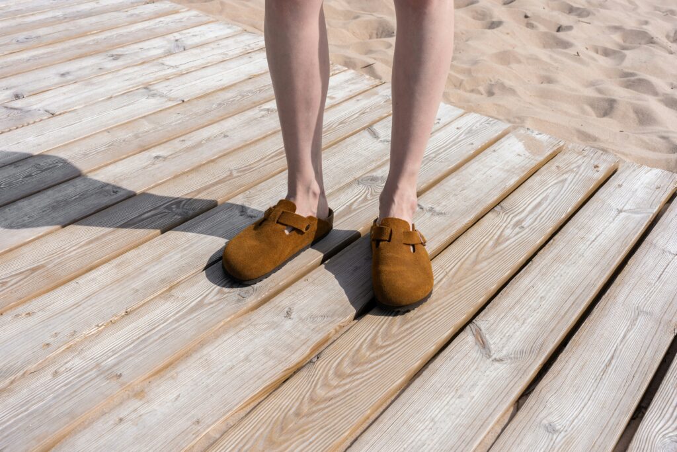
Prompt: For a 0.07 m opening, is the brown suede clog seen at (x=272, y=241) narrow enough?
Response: No.

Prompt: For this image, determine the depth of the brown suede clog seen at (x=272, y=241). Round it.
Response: 1.6 m.

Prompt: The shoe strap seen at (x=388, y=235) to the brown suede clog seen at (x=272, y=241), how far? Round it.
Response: 0.2 m.

